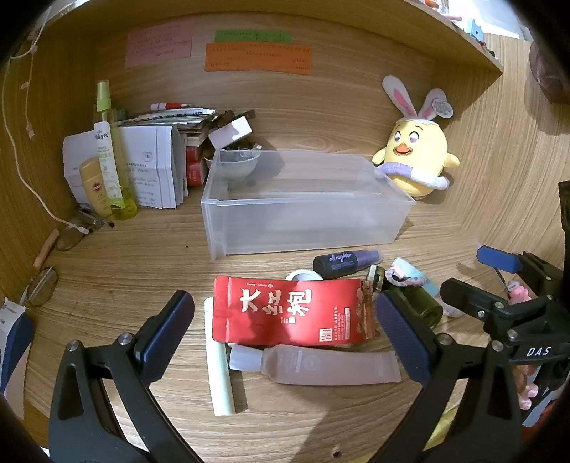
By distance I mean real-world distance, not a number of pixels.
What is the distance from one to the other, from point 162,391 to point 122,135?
0.321 m

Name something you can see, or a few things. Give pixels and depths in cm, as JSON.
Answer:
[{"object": "pale pink tube", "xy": [328, 365], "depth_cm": 14.7}, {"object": "yellow chick plush", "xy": [415, 157], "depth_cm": 35.7}, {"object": "white stick", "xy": [219, 367], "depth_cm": 13.6}, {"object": "red tea pouch", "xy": [292, 312], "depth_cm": 16.6}, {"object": "dark purple spray bottle", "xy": [344, 264], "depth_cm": 22.6}, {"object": "small bowl", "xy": [235, 166], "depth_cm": 34.1}]

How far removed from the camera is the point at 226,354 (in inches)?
5.83

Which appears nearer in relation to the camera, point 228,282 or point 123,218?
point 228,282

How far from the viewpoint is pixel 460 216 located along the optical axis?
1.209 ft

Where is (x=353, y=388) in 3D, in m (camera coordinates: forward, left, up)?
(0.139, -0.057, -0.130)

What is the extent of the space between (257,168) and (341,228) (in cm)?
17.7

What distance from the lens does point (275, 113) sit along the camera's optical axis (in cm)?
40.1

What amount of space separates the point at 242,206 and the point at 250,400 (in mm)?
172

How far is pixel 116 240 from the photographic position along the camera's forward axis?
24.4 cm

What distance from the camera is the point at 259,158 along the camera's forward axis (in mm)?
338

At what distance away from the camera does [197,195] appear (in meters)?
0.352

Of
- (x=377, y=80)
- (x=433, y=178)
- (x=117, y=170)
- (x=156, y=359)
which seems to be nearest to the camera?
(x=156, y=359)

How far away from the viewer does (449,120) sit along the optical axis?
1.149ft

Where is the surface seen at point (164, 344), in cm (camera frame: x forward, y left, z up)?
(6.9, 4.8, -4.6)

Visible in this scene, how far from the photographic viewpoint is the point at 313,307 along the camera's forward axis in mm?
167

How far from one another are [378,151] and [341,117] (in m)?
0.132

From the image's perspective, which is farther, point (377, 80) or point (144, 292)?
point (377, 80)
